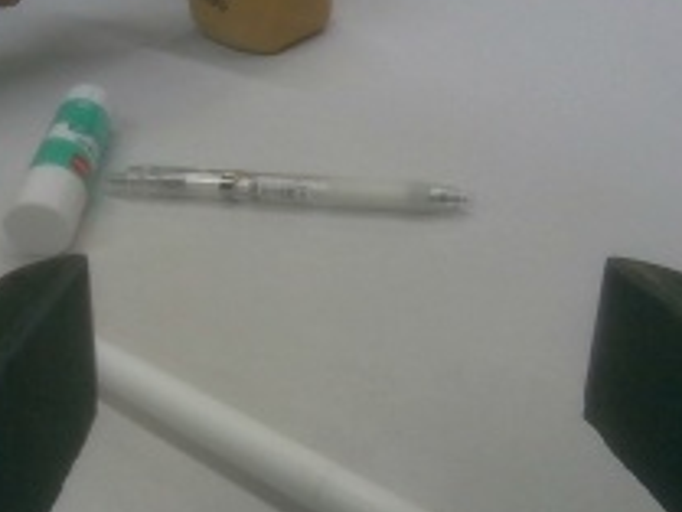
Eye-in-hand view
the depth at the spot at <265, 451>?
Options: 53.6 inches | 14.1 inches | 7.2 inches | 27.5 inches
7.2 inches
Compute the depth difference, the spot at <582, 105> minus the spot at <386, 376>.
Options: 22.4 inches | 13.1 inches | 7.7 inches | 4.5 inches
4.5 inches
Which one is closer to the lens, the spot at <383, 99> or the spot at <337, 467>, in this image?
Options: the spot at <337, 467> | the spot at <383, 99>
the spot at <337, 467>
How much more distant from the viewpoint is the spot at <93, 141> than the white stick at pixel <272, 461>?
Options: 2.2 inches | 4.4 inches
4.4 inches
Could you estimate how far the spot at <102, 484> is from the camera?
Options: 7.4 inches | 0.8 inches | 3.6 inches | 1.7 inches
7.4 inches
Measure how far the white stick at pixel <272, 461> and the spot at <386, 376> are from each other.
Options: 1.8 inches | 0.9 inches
1.8 inches
